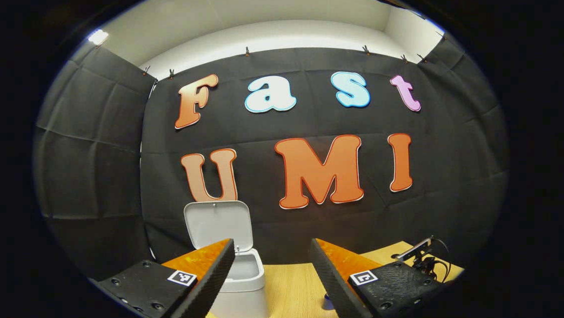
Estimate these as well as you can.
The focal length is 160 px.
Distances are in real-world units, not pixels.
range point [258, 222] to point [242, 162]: 33 cm.
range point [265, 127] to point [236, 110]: 19 cm.
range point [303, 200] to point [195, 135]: 65 cm.
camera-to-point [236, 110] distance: 75 cm.
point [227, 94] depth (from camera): 77 cm.
